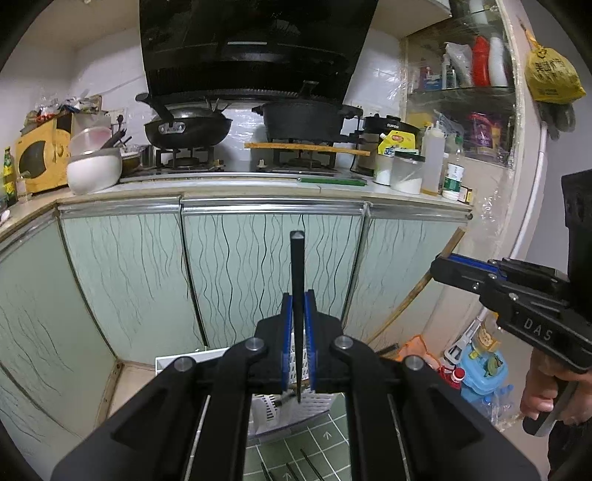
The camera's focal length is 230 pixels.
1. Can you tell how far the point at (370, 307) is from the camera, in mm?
The distance from the camera to the point at (370, 307) is 686mm.
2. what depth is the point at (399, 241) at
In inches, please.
Seen from the camera, the point at (399, 241) lies at a depth of 23.5in.
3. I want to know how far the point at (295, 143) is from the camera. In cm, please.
The distance from the camera to the point at (295, 143) is 65.8cm.
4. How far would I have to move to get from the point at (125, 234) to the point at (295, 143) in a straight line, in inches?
distance from the point at (125, 234) to the point at (295, 143) is roughly 22.0in
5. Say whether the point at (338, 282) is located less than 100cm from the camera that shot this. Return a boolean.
true
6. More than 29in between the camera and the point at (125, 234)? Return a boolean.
false
